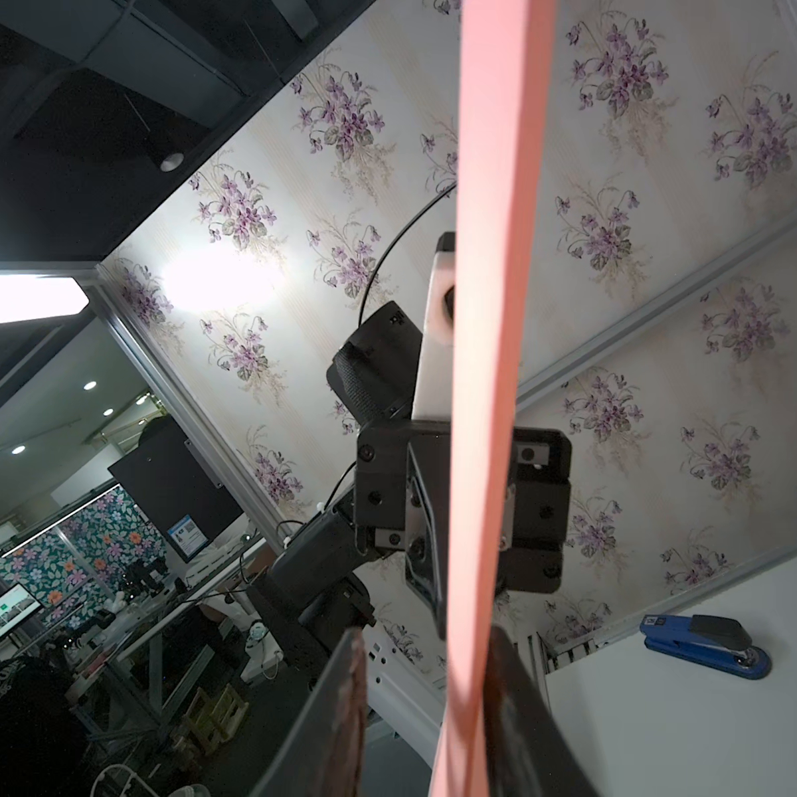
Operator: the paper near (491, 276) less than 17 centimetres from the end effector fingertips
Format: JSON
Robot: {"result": true}
